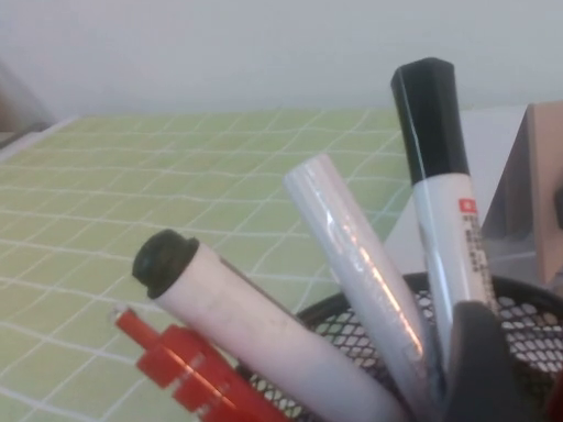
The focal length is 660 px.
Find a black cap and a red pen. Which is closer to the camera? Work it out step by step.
Black cap: at (423, 87), depth ≈ 15.5 cm
Red pen: at (179, 358), depth ≈ 12.7 cm
Compare the depths: 12.7 < 15.5
Closer to the camera: red pen
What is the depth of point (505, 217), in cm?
34.2
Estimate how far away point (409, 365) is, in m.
0.135
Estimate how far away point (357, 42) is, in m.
0.542
